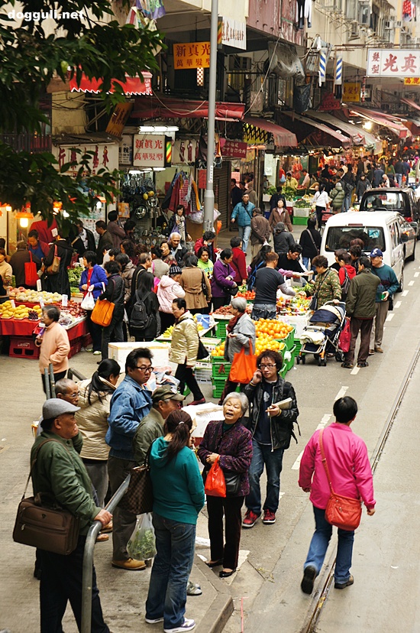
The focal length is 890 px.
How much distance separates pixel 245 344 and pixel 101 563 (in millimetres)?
4218

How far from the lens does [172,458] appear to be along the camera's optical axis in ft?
20.1

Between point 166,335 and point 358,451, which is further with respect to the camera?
point 166,335

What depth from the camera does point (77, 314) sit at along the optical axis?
1467 centimetres

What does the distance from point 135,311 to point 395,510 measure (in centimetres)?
574

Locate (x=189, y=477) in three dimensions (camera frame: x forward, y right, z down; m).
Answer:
(6.09, -0.14, 1.10)

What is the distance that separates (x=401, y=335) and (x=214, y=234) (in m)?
4.15

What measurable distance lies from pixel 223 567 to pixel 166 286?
22.9 feet

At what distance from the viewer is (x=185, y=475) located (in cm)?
612

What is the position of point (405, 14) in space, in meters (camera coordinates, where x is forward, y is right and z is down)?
(56.12, 12.29, -19.03)

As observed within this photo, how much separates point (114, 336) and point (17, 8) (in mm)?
5156

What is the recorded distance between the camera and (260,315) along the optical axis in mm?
14594

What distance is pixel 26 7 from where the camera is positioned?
6.73m

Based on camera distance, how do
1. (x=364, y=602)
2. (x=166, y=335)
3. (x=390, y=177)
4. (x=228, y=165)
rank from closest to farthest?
1. (x=364, y=602)
2. (x=166, y=335)
3. (x=228, y=165)
4. (x=390, y=177)

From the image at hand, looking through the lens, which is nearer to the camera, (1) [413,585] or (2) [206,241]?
(1) [413,585]

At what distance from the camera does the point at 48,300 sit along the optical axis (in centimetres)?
1486

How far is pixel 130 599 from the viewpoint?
684 cm

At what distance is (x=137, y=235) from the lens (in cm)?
2147

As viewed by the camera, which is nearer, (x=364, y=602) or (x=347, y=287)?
(x=364, y=602)

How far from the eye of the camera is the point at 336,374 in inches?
564

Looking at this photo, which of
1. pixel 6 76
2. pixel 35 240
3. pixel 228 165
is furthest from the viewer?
pixel 228 165

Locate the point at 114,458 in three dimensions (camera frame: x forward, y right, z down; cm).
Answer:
(736, -79, 117)

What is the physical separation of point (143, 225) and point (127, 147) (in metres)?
2.18
